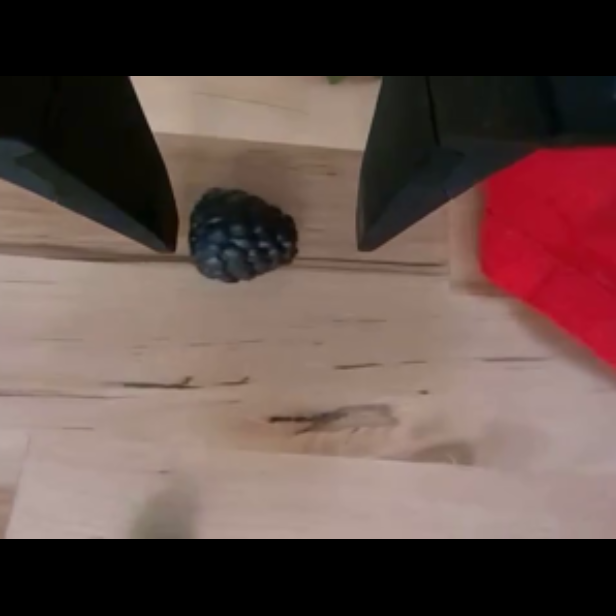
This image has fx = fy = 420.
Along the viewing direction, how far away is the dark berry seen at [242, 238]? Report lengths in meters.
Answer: I'd estimate 0.11 meters.
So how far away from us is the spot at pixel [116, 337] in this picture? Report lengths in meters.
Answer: The camera is 0.10 meters from the spot at pixel [116, 337].
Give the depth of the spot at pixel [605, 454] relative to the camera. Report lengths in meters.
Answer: It's 0.10 meters away.
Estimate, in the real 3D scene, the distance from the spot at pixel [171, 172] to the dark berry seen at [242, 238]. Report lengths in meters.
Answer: About 0.04 meters apart.
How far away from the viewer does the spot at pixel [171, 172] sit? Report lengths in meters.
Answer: 0.12 meters from the camera.
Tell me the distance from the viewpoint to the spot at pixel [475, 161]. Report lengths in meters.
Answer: 0.06 meters, roughly.
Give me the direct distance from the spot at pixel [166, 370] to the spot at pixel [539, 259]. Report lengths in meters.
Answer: The distance is about 0.10 meters.
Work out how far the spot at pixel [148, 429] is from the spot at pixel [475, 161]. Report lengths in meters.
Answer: Best guess: 0.09 meters.
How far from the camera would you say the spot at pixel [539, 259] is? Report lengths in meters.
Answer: Maybe 0.11 meters.
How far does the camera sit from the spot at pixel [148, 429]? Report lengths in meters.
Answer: I'd estimate 0.10 meters.
